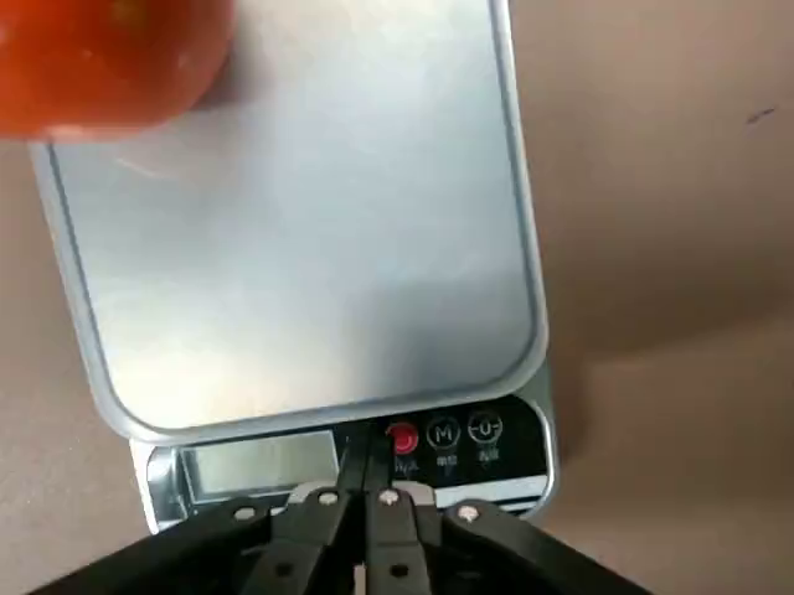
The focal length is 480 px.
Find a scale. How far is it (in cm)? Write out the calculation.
Location: (302, 265)
Opposite edges: (67, 296), (535, 237)
Span in the image = √((535 - 67)² + (296 - 237)²) = 472 px
Actual span ≈ 14.4 cm
Depth = focal length · actual span / span in the image = 480 · 14.4 / 472 = 14.6 cm
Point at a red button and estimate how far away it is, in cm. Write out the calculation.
Location: (403, 433)
Opposite edges: (397, 421), (411, 452)
Span in the image = √((411 - 397)² + (452 - 421)²) = 34 px
Actual span ≈ 1.2 cm
Depth = focal length · actual span / span in the image = 480 · 1.2 / 34 = 16.9 cm
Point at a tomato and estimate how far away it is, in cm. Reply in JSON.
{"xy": [92, 68], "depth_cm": 9.2}
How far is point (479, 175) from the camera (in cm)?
14.2
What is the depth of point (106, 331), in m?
0.150
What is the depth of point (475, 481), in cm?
17.0
